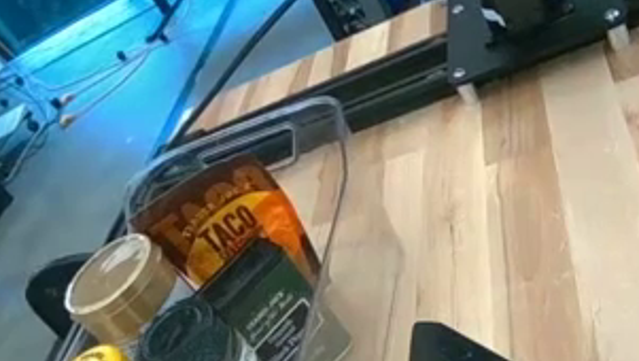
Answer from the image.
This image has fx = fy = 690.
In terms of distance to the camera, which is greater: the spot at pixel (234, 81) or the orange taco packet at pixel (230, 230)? I'd go with the spot at pixel (234, 81).
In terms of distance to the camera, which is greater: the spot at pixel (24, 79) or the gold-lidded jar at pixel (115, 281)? I'd go with the spot at pixel (24, 79).
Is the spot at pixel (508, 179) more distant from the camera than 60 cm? no
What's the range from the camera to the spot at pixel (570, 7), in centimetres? Approximately 51.5 cm.
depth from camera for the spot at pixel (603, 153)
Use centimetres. I'd estimate 42.3 cm.
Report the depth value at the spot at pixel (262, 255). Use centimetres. Maybe 36.5 cm.
